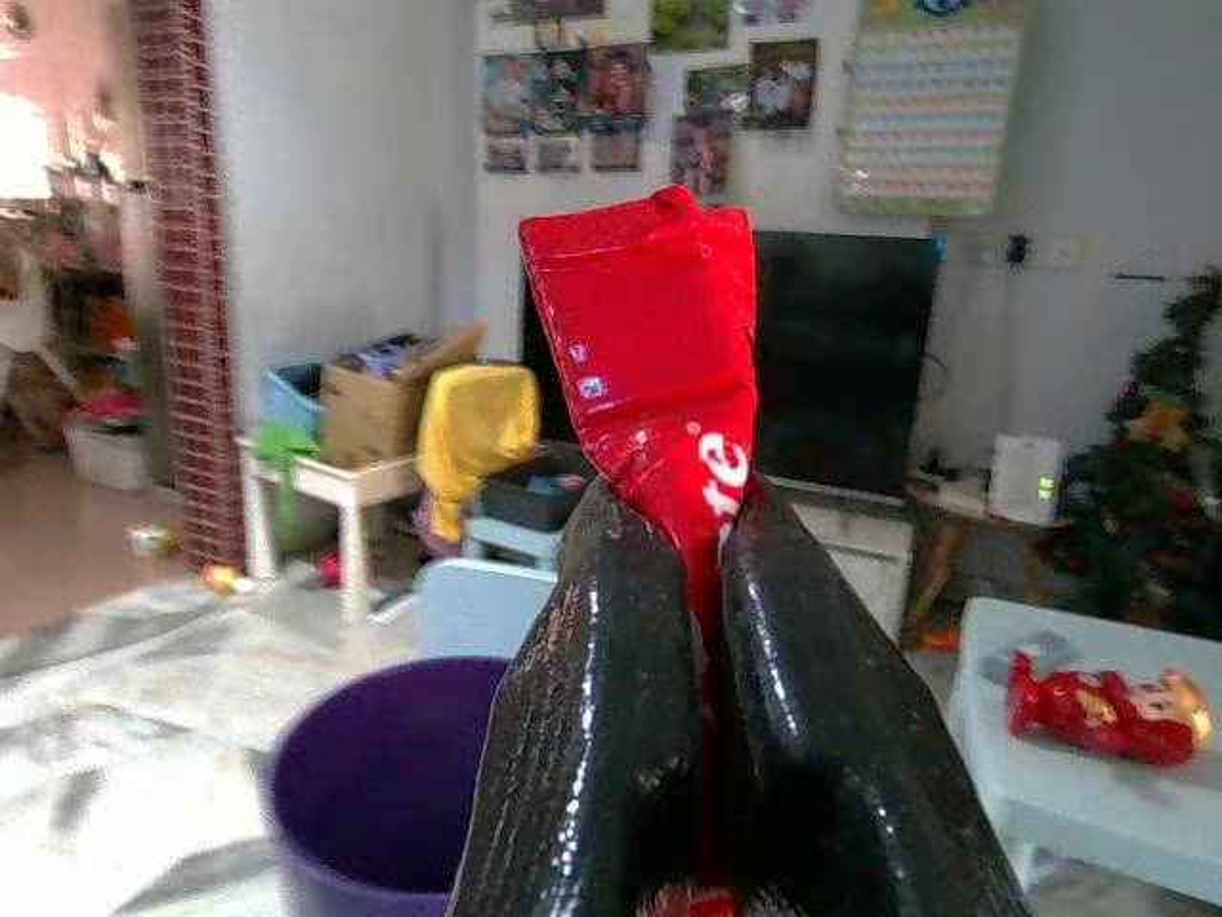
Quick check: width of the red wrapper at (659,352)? 2.3cm
